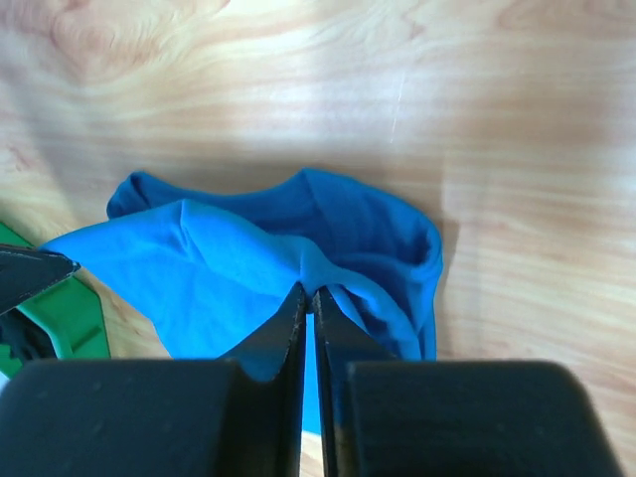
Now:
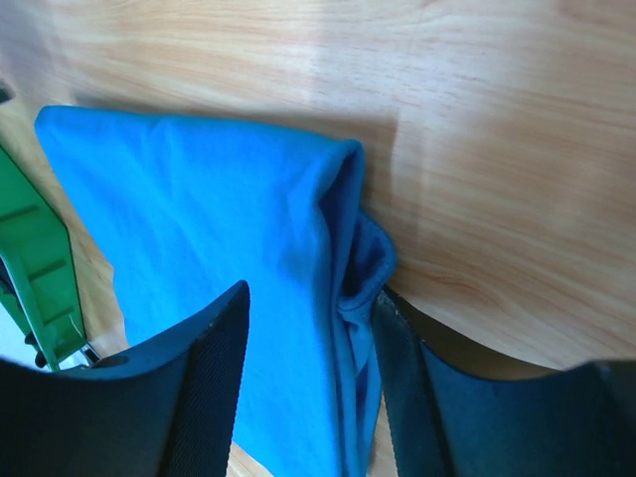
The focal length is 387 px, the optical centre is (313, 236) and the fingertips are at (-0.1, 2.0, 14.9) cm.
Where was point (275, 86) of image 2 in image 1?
[296, 124]
